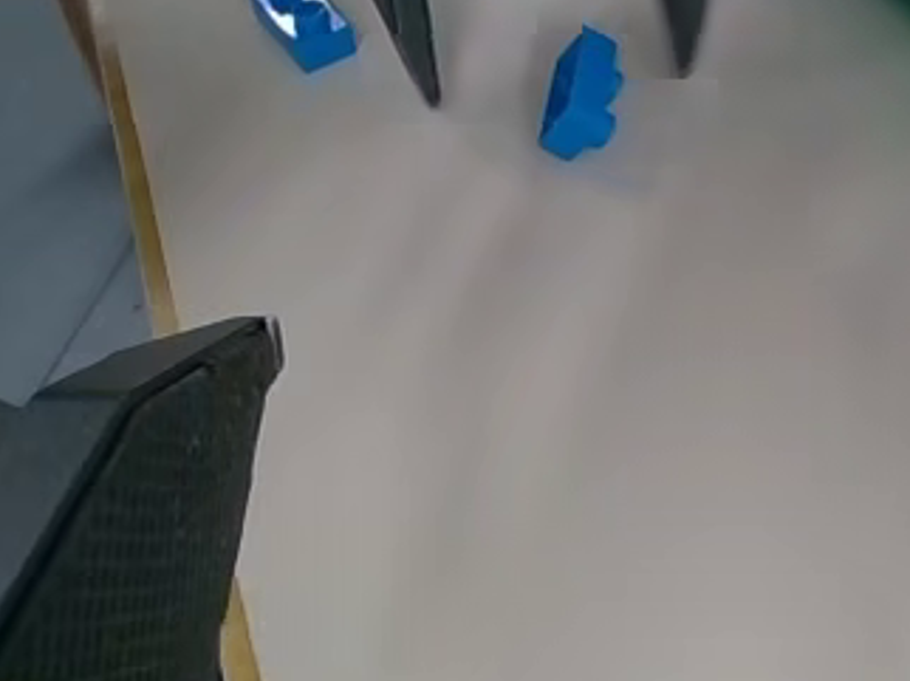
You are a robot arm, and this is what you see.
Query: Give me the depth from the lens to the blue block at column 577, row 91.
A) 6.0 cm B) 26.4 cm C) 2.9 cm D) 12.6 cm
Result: B) 26.4 cm
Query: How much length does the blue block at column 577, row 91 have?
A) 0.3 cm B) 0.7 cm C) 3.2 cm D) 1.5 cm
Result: C) 3.2 cm
